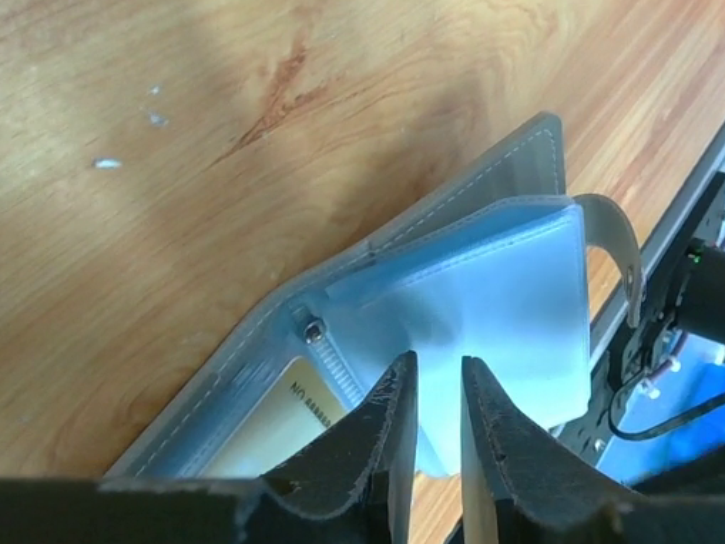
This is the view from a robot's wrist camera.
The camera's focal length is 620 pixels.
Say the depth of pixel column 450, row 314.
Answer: That's 14.0 cm.
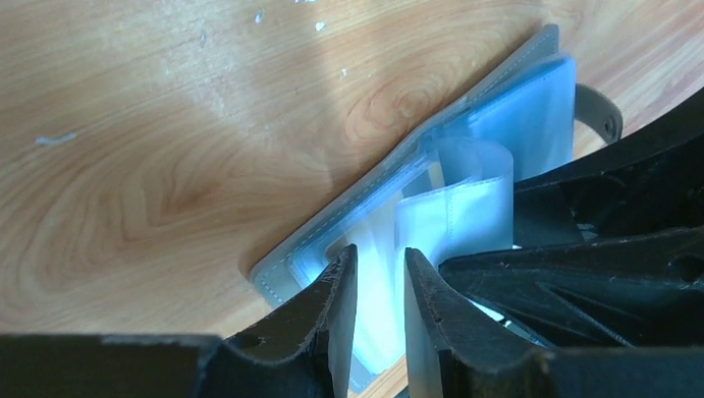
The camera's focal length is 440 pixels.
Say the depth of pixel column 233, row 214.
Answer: That's 13.0 cm.
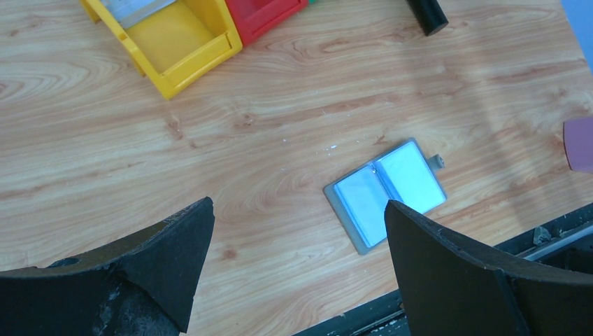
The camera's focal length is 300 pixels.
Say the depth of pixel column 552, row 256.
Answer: That's 47.5 cm.
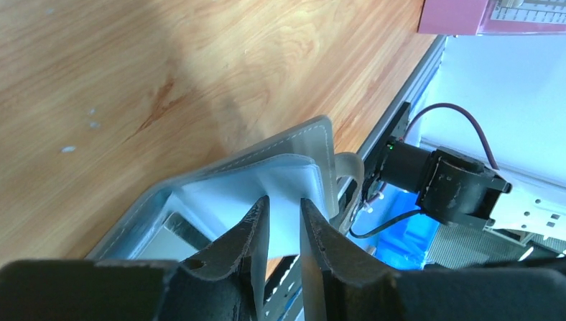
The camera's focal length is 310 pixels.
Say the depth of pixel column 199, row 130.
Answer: That's 14.4 cm.
